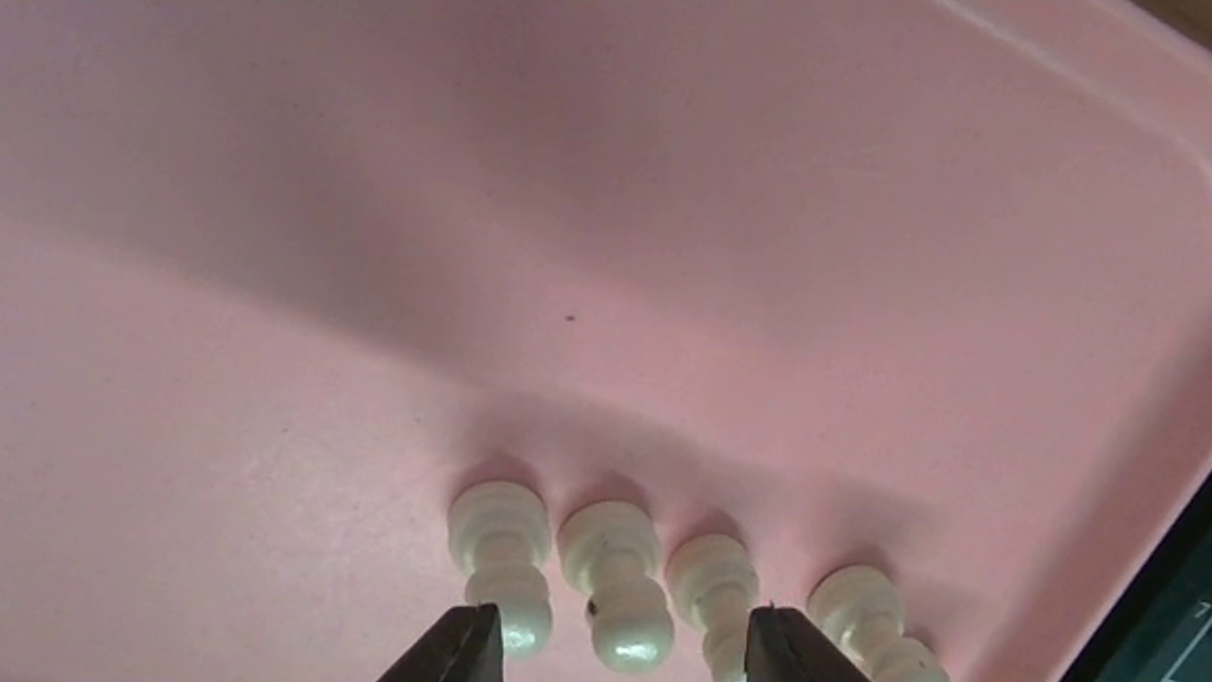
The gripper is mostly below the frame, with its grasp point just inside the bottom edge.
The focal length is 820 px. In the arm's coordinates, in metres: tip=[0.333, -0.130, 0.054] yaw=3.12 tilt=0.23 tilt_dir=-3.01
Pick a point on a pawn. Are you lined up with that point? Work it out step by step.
Pawn: pixel (609, 540)
Going straight down, the gripper lands at: (571, 485)
Gap right in the picture ~ 0.005 m
Gap up in the picture ~ -0.006 m
Picture right, in the arm's axes = (cos(yaw), sin(yaw)) = (cos(3.12), sin(3.12)) = (-1.000, 0.022)
Picture up, in the arm's axes = (-sin(yaw), cos(yaw)) = (-0.022, -1.000)
Move = gap right * picture right + gap up * picture up = 0.005 * (-1.000, 0.022) + (-0.006) * (-0.022, -1.000) = (-0.005, 0.006) m
New position = tip + move = (0.333, -0.130) + (-0.005, 0.006) = (0.328, -0.124) m
Distance to move = sqrt((-0.005)**2 + 0.006**2) = 0.008 m
Lined up (within 0.02 m)? 0.008 < 0.02, so yes
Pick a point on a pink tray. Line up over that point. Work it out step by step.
Pink tray: pixel (739, 189)
Going straight down, the gripper lands at: (571, 485)
Gap right in the picture ~ 0.026 m
Gap up in the picture ~ 0.047 m
Picture right, in the arm's axes = (cos(yaw), sin(yaw)) = (cos(3.12), sin(3.12)) = (-1.000, 0.022)
Picture up, in the arm's axes = (-sin(yaw), cos(yaw)) = (-0.022, -1.000)
Move = gap right * picture right + gap up * picture up = 0.026 * (-1.000, 0.022) + 0.047 * (-0.022, -1.000) = (-0.027, -0.046) m
New position = tip + move = (0.333, -0.130) + (-0.027, -0.046) = (0.306, -0.176) m
Distance to move = sqrt((-0.027)**2 + (-0.046)**2) = 0.053 m
Lined up to begin with (within 0.02 m)? 0.053 >= 0.02, so no
